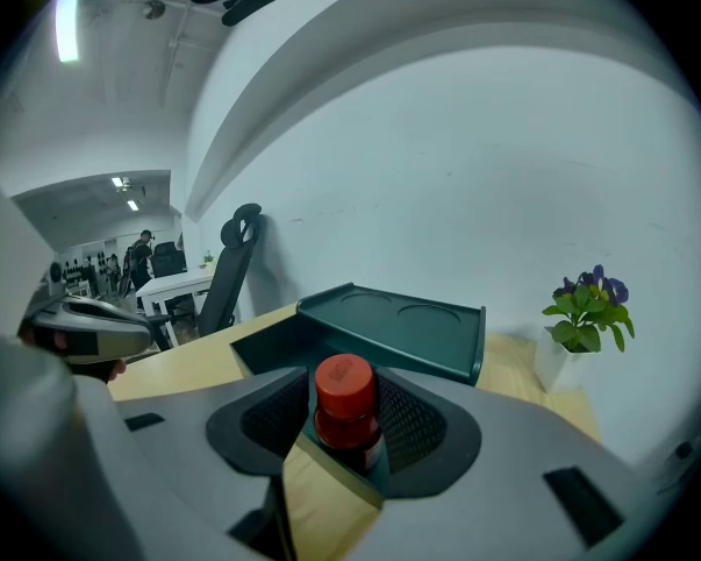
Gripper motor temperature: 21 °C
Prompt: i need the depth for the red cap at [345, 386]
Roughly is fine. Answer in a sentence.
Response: That's 87mm.

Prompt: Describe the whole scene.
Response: A gripper with dark textured fingers is around a red-capped bottle above a light wooden table. Dark green trays and a plant with purple flowers in a white pot are on the table, next to a white wall. On the left, the room opens out to a white table, black office chairs and people in the distance.

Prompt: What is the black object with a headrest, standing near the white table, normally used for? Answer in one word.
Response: Sitting

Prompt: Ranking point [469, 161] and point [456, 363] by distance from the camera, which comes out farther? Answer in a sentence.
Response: Point [469, 161] is more distant.

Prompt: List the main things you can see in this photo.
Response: I can see a gripper, a bottle with a red cap, dark green trays, a potted plant, tables, office chairs and some people in the background.

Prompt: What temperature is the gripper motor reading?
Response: The gripper motor temperature reads 21 °C.

